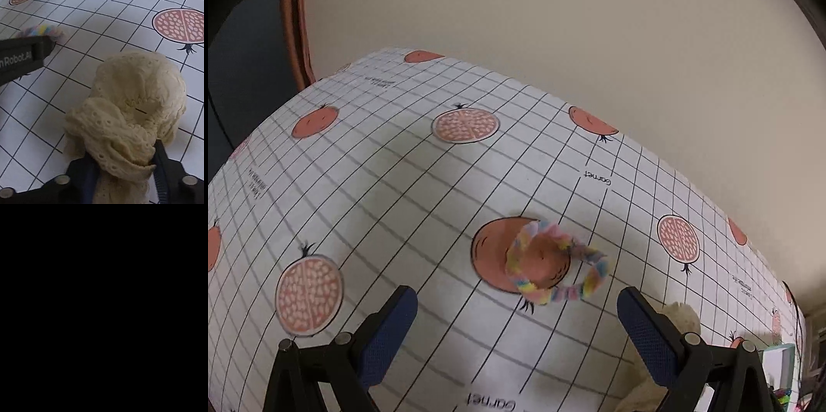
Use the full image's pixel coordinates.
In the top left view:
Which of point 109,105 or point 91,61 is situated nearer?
point 109,105

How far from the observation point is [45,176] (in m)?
0.14

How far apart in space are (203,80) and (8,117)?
0.593 feet

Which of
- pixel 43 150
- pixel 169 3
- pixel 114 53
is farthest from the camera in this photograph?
pixel 169 3

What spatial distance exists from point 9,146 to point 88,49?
0.388ft

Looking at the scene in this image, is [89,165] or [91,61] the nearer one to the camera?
[89,165]

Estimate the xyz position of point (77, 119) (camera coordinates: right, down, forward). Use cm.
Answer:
(-1.3, 0.9, 10.2)

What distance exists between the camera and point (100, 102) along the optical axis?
0.334 ft

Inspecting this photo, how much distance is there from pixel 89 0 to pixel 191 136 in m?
0.20

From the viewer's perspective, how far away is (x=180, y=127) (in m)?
0.13

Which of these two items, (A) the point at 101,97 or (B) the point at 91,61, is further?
(B) the point at 91,61

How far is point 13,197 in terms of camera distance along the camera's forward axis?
0.07 metres

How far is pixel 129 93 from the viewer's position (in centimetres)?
10.9

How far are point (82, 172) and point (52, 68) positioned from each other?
0.396 ft

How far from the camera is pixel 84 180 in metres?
0.08

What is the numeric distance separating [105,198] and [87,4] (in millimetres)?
213

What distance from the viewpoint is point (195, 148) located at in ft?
0.41

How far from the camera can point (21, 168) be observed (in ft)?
0.47

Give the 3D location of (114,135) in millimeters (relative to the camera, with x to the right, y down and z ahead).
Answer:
(6, 17, 94)

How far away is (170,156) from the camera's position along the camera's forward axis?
0.13 metres

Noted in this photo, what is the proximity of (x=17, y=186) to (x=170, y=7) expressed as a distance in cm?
24.1

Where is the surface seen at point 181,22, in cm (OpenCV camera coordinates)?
(8.4, -8.6, 17.9)

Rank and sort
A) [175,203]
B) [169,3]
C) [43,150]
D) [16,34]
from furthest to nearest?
[16,34]
[169,3]
[43,150]
[175,203]
